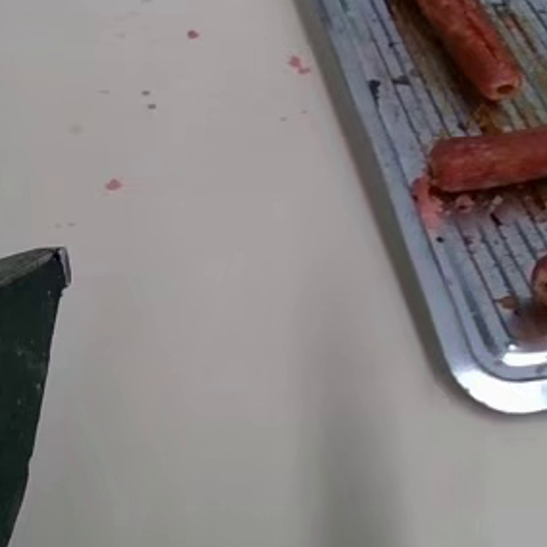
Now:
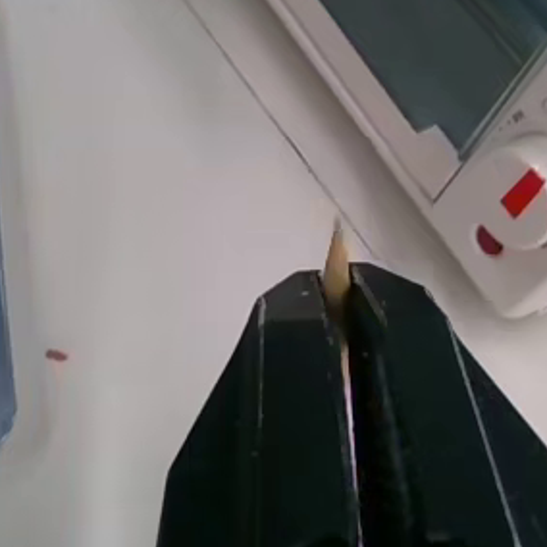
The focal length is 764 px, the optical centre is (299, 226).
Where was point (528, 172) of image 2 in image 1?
out of view
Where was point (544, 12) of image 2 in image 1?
out of view
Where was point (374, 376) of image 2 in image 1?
on the gripper
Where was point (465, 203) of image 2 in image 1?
out of view
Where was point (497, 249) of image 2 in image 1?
out of view
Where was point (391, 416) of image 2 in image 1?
on the gripper
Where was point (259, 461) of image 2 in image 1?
on the gripper
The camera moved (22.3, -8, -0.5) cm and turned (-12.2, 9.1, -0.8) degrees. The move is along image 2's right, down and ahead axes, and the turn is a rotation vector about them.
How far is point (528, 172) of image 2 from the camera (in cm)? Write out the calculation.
Same point in image 1: out of view, so can't triangulate
Depth ≈ 25.2 cm
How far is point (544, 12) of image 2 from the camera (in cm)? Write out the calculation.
Same point in image 1: out of view, so can't triangulate
Depth ≈ 25.2 cm
